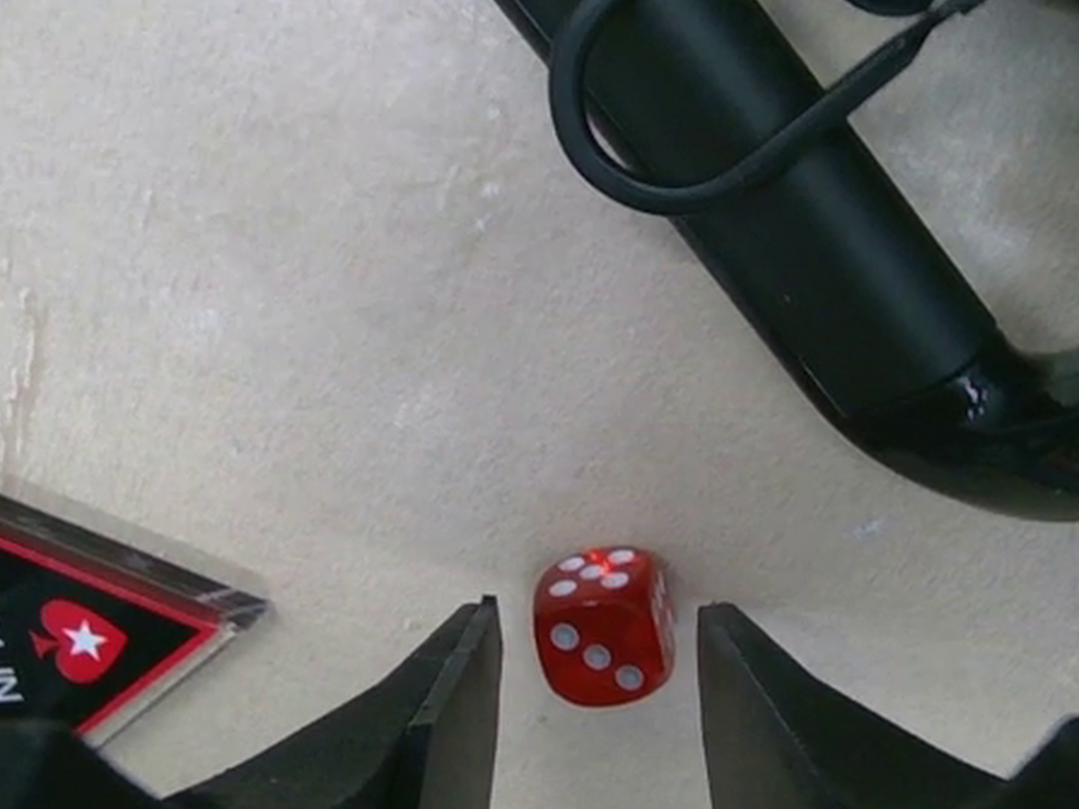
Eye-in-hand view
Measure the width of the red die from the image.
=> I'd put it at 0.02 m.
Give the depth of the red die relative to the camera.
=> That's 0.15 m.
